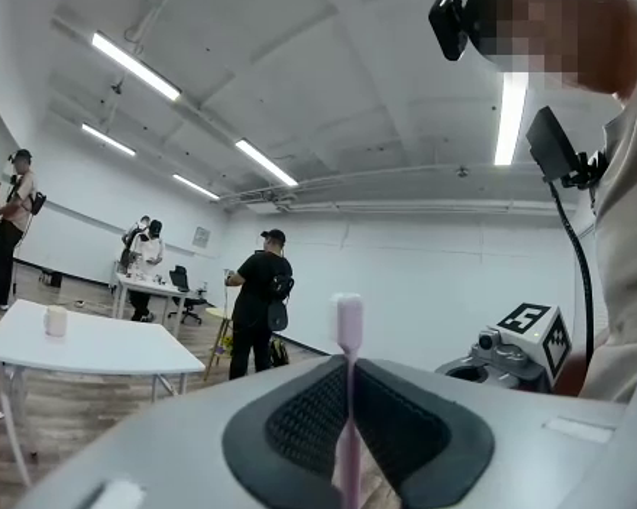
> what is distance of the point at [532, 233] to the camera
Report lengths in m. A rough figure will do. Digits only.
2.47
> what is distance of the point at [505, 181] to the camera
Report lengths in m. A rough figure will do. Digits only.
2.74
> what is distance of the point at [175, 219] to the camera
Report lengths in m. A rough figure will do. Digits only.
5.65
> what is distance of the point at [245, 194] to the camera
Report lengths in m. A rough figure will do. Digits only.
5.13
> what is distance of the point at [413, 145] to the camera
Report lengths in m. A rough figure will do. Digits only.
3.23
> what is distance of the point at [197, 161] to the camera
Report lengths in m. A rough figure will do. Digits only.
4.80
